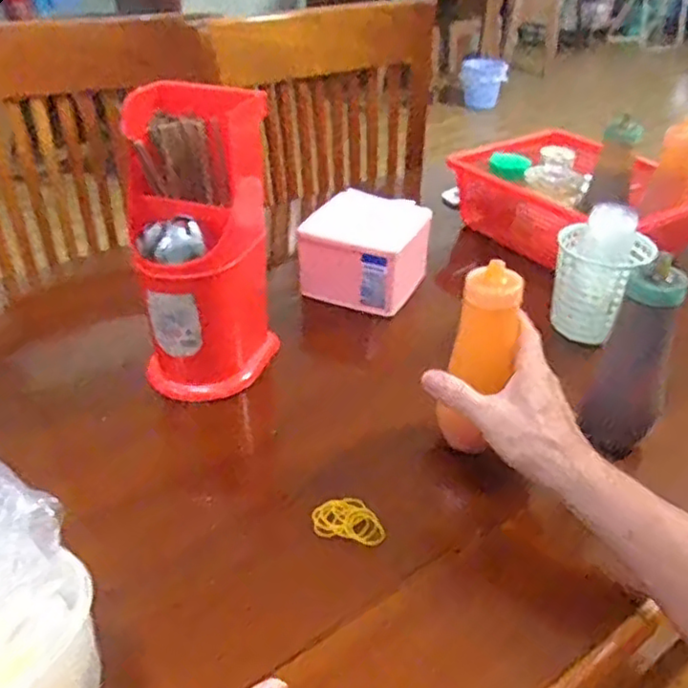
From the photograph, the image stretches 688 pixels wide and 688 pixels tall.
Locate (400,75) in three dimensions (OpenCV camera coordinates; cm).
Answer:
(9.0, -42.6, 104.9)

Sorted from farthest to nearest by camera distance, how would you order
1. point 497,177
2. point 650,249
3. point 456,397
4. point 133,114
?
point 497,177
point 650,249
point 133,114
point 456,397

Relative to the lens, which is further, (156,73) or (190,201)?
(156,73)

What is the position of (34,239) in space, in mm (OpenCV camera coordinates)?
(-465, -157, 996)

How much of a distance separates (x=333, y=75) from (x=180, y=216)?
0.56 meters

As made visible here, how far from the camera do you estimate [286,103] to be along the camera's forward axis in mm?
1033

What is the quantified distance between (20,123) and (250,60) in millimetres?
335

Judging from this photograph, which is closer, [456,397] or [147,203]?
[456,397]

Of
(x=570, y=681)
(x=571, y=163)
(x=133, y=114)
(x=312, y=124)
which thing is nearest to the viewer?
(x=570, y=681)

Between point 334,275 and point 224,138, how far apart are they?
0.738 ft

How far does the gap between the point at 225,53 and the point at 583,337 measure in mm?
613

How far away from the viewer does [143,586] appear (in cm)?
96.6

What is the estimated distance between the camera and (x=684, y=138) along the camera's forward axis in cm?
78.5

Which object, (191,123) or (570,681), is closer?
(570,681)

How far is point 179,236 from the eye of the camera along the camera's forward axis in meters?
0.58

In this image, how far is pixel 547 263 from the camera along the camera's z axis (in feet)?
2.76

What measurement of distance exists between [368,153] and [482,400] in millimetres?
725

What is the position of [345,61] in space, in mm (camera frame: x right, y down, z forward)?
(2, -438, 1027)

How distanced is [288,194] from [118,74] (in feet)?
1.01

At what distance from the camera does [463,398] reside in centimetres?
51.3

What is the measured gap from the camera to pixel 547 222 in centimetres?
80.3

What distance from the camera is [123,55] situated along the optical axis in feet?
2.94

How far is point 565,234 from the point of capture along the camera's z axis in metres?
0.72
